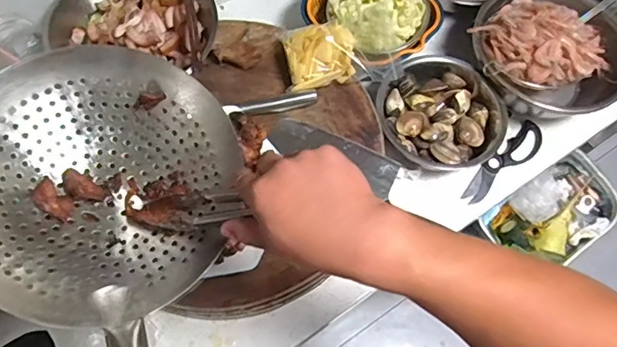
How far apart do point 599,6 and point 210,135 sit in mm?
701

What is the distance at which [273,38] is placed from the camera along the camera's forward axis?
0.799 meters

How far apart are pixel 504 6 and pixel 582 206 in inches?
15.48

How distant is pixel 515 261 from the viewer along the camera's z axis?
0.380 m

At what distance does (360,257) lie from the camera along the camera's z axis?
36.5 cm

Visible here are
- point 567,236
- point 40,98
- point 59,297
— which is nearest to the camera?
point 59,297

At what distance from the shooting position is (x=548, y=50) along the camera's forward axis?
0.730 m

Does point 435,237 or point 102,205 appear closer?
point 435,237

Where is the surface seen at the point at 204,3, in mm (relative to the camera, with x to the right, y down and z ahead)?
(-159, -260, 732)

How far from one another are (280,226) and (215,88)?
1.422ft

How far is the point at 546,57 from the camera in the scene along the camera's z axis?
72.9 cm

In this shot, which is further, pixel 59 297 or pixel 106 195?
pixel 106 195

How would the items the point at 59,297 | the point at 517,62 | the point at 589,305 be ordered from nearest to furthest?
the point at 589,305
the point at 59,297
the point at 517,62

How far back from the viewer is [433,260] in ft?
1.196

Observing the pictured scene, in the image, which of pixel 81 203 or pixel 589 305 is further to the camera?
pixel 81 203

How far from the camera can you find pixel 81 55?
20.41 inches

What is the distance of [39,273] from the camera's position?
0.476 m

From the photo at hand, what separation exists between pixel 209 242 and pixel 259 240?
117mm

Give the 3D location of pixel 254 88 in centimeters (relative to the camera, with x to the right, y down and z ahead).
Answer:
(-8.6, -13.6, 77.1)

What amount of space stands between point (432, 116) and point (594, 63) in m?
0.246

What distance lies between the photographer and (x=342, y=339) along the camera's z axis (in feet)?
4.816

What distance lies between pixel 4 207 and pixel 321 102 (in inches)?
17.52

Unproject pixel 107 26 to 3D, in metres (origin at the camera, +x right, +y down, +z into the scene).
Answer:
(-0.296, -0.216, 0.706)
